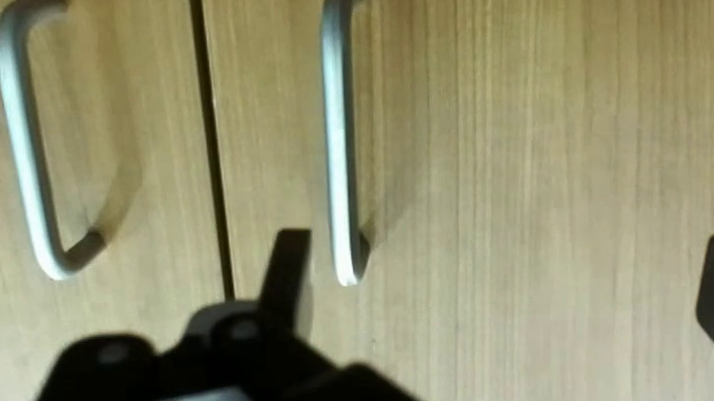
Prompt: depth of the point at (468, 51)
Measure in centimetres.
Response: 23.9

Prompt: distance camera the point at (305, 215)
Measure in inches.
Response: 10.6

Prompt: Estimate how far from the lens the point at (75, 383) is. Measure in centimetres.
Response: 10.1

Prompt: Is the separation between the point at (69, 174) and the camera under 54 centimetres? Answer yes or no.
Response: Yes.

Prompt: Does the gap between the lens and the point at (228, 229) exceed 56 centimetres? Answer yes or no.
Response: No.

